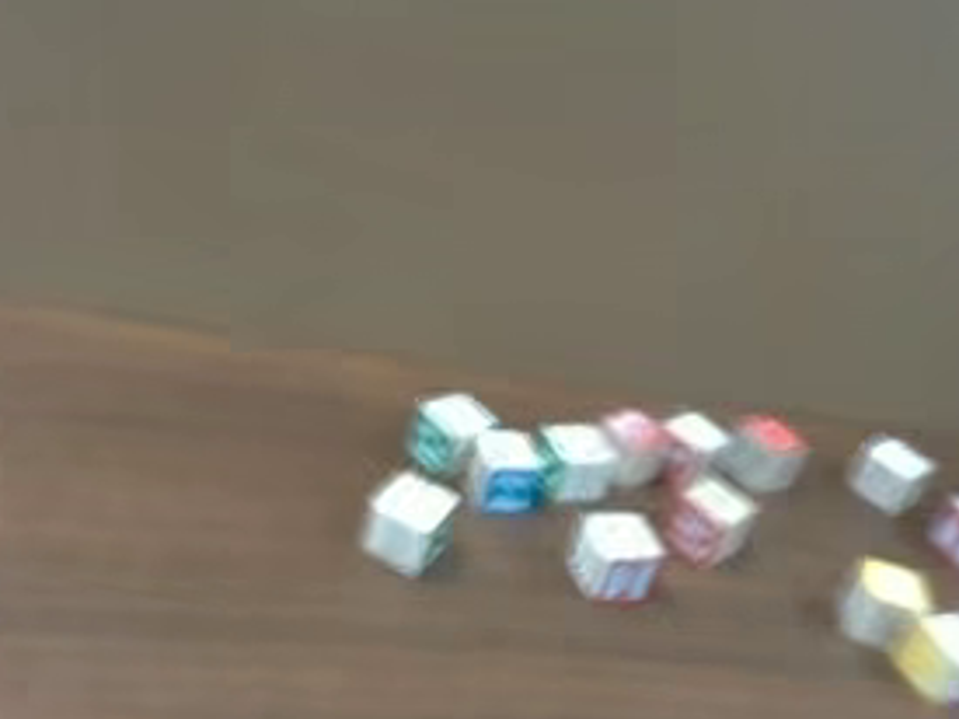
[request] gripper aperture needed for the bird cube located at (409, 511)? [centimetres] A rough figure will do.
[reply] Close to 4 centimetres.
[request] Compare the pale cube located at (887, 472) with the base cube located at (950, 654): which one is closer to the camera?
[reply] Closer: the base cube
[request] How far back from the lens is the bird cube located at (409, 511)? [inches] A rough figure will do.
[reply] It's roughly 21 inches from the lens.
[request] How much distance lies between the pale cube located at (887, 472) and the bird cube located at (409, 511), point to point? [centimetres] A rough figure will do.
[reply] About 32 centimetres, straight-line.
